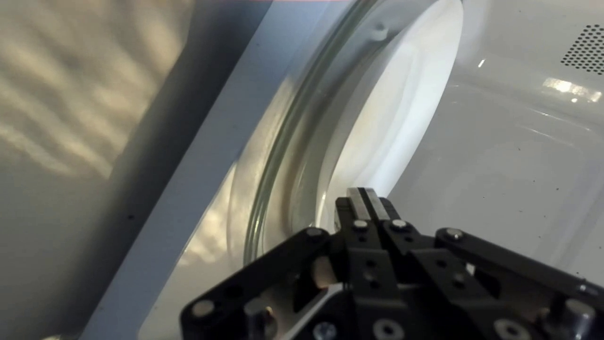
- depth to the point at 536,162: 0.328m
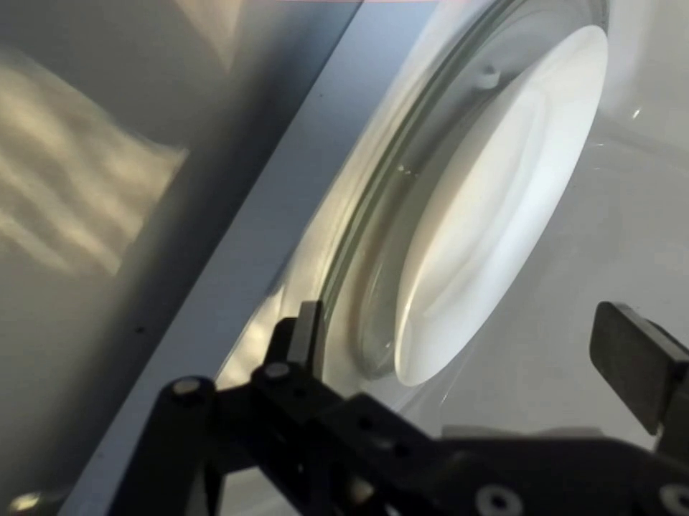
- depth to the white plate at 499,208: 0.286m
